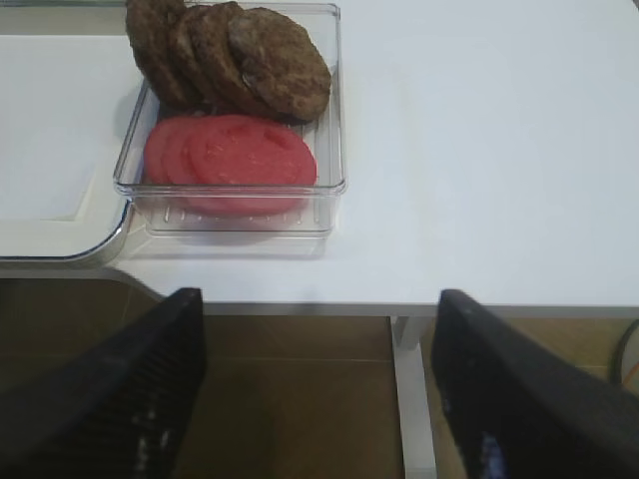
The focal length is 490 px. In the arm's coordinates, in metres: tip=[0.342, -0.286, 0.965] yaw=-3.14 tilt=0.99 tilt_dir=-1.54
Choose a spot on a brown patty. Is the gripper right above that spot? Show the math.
Brown patty: pixel (283, 67)
Where the gripper would land: (330, 446)
Error right in the picture ~ -0.032 m
Error up in the picture ~ 0.243 m
Picture right, in the arm's axes = (cos(yaw), sin(yaw)) = (cos(-3.14), sin(-3.14)) = (-1.000, -0.002)
Picture up, in the arm's axes = (-sin(yaw), cos(yaw)) = (0.002, -1.000)
Move = error right * picture right + error up * picture up = -0.032 * (-1.000, -0.002) + 0.243 * (0.002, -1.000) = (0.032, -0.243) m
Target = tip + move = (0.342, -0.286) + (0.032, -0.243) = (0.374, -0.529) m
Length of the move = sqrt(0.032**2 + (-0.243)**2) = 0.245 m
Lined up (within 0.02 m)? 0.245 >= 0.02, so no
